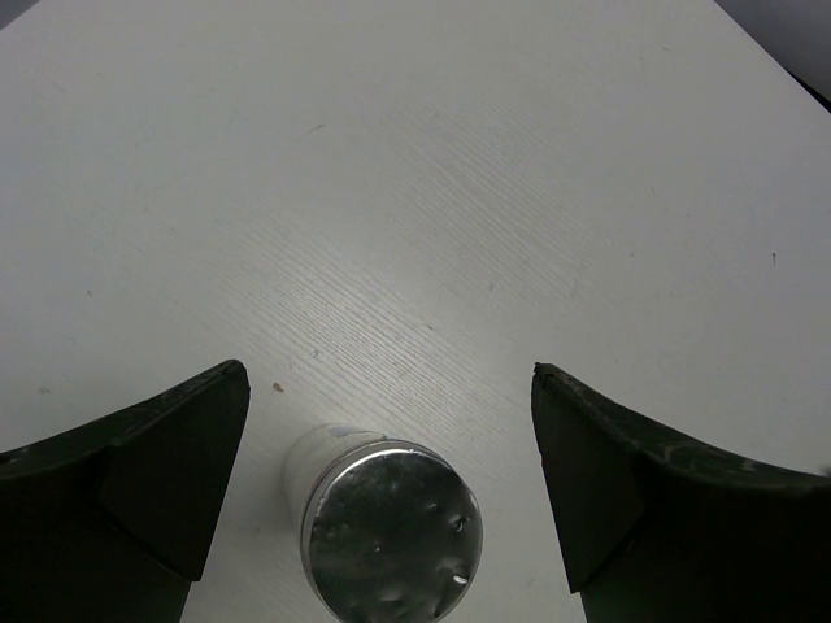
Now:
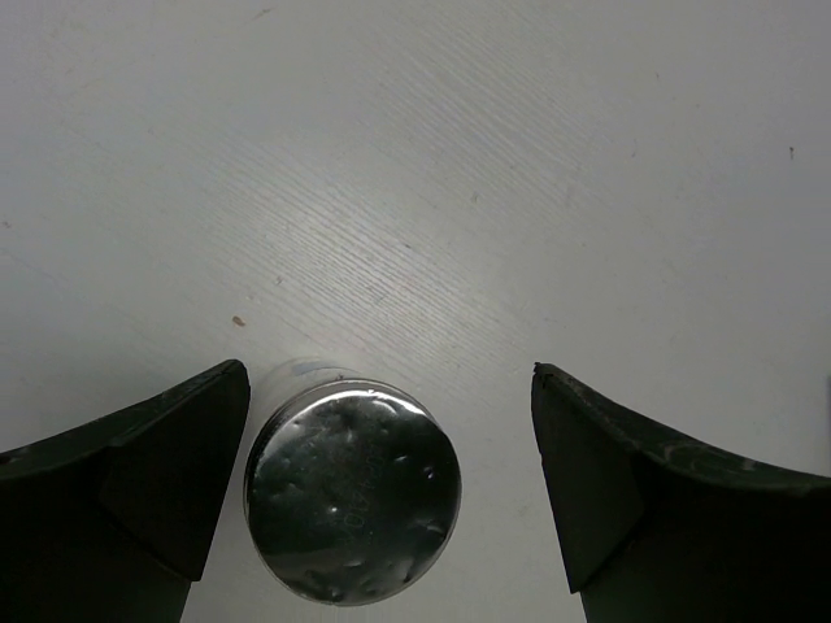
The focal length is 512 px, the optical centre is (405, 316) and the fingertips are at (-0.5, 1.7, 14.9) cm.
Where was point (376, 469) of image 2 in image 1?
[412, 516]
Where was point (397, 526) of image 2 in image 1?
[428, 567]
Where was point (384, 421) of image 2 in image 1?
[422, 475]
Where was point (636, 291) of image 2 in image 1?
[637, 377]
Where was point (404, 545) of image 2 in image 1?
[433, 585]
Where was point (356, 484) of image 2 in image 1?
[396, 528]
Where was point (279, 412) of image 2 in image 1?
[333, 464]
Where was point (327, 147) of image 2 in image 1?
[364, 239]
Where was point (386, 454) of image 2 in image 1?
[421, 504]
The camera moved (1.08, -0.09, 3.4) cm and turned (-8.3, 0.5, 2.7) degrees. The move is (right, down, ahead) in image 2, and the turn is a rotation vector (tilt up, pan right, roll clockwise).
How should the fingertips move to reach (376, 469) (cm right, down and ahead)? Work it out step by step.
Match in image 1: (412, 516)
Lens distortion: small
Without the rotation = (412, 516) rotated by (8.3, -0.5, -2.7) degrees = (415, 434)
Parallax in x = 415 − 376 = 39 px
Pixels from centre = 415 − 405 = 10 px
Depth = (focal length × move right − pixels from centre × move ahead) ÷ parallax = (512 × 1.08 − 10 × 3.4) ÷ 39 = (552.96 − 34) ÷ 39 = 518.96 ÷ 39 = 13.3 cm
Right of the camera = (x − centre x) × depth ÷ focal length = (376 − 405) × 13.3 ÷ 512 = -0.8 cm
Down from the camera = (y − centre y) × depth ÷ focal length = (469 − 316) × 13.3 ÷ 512 = 4.0 cm
From the fingertips = (right, down, depth) − fingertips = (-0.8, 4.0, 13.3) − (-0.5, 1.7, 14.9) = (-0.3, 2.3, -1.6) cm
Between the fingers? maybe
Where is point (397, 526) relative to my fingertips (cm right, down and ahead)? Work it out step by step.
Match in image 1: (428, 567)
Lens distortion: small
Without the rotation = (428, 567) rotated by (8.3, -0.5, -2.7) degrees = (432, 479)
Parallax in y = 479 − 526 = -47 px
Pixels from centre = 479 − 316 = 163 px
Depth = (focal length × move down − pixels from centre × move ahead) ÷ parallax = (512 × (-0.09) − 163 × 3.4) ÷ (-47) = (-46.08 − 554.2) ÷ (-47) = -600.28 ÷ (-47) = 12.8 cm
Right of the camera = (x − centre x) × depth ÷ focal length = (397 − 405) × 12.8 ÷ 512 = -0.2 cm
Down from the camera = (y − centre y) × depth ÷ focal length = (526 − 316) × 12.8 ÷ 512 = 5.2 cm
From the fingertips = (right, down, depth) − fingertips = (-0.2, 5.2, 12.8) − (-0.5, 1.7, 14.9) = (0.3, 3.5, -2.1) cm
Between the fingers? maybe
